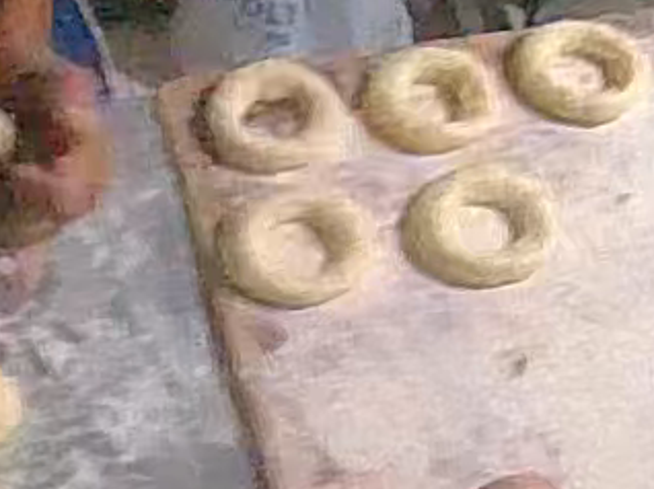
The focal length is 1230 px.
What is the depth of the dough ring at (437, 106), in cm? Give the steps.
Endpoints: (359, 101), (497, 101)
Actual span ≈ 8.4 cm
Span in the image = 497 - 359 = 138 px
Depth = focal length · actual span / span in the image = 1230 · 8.4 / 138 = 74.9 cm
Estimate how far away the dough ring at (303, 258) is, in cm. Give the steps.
Endpoints: (215, 250), (372, 250)
Actual span ≈ 8.6 cm
Span in the image = 372 - 215 = 157 px
Depth = focal length · actual span / span in the image = 1230 · 8.6 / 157 = 67.4 cm
